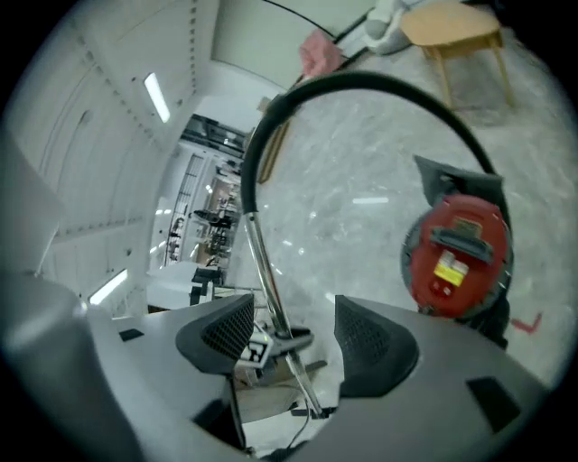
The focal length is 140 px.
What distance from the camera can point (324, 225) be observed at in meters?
1.174

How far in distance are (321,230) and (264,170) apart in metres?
2.890

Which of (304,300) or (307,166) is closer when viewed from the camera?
(304,300)

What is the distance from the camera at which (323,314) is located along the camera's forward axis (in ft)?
3.037

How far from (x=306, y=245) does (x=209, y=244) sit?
4.728 metres

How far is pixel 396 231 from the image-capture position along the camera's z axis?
0.643 m

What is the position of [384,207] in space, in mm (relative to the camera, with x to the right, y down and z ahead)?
(576, -144, 736)

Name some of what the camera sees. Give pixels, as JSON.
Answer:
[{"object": "red vacuum cleaner", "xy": [455, 253]}]

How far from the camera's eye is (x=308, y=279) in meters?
1.180

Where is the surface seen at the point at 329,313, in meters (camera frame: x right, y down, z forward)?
(0.284, 0.599, 0.891)

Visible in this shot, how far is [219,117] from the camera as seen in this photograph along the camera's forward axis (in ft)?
11.975

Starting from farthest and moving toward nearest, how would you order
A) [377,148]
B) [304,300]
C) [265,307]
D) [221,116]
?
1. [221,116]
2. [265,307]
3. [304,300]
4. [377,148]

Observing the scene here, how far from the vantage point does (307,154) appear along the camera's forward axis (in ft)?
5.876

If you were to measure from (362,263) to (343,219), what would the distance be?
1.211 feet

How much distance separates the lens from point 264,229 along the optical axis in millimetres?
2557

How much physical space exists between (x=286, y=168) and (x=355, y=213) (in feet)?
6.059

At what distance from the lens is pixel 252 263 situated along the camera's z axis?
2.651 m
